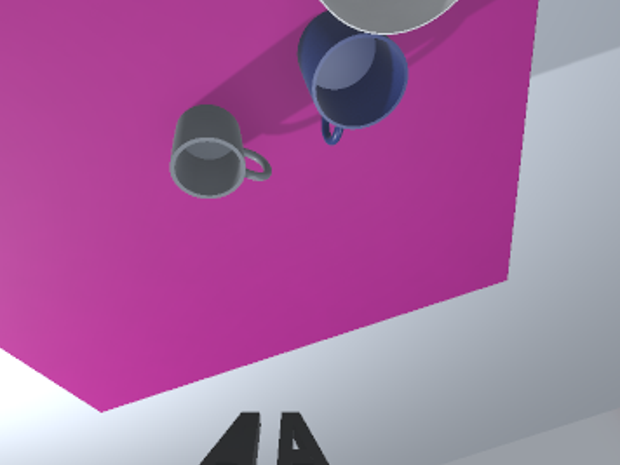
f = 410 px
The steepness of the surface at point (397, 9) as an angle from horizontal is 89 deg.
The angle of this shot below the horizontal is 45 deg.
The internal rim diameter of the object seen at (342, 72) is 8.8 cm.
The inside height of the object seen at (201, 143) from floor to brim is 7.2 cm.
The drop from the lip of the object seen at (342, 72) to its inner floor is 8.8 cm.
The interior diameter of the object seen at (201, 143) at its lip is 6.9 cm.
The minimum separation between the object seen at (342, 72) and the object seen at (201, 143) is 7.2 cm.
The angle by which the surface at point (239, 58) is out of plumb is 90 deg.
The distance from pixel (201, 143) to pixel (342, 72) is 18.6 cm.
